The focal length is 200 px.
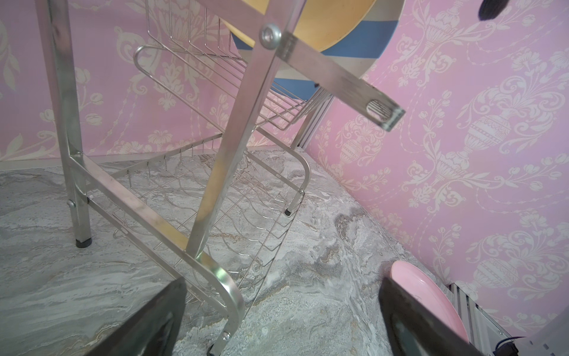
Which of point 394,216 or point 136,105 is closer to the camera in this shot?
point 136,105

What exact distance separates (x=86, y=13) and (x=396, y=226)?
93.6 cm

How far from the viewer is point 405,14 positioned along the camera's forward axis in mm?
649

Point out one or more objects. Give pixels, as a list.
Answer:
- shiny silver wire dish rack (232, 147)

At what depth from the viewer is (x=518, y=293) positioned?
573 millimetres

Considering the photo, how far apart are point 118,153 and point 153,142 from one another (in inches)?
2.74

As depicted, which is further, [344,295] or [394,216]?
[394,216]

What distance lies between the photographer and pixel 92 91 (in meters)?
0.339

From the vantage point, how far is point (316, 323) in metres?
0.349

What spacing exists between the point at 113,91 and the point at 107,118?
0.176ft

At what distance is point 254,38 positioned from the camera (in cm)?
11.0

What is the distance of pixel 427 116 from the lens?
0.650m

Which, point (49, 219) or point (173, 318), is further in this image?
point (49, 219)

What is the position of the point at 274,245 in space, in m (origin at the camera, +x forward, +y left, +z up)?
(0.430, 0.017, -0.144)

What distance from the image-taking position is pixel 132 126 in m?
0.415

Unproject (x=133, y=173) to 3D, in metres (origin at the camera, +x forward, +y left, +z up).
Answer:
(0.398, 0.298, 0.002)

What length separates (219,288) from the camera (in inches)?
7.09

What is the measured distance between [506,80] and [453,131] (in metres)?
0.157
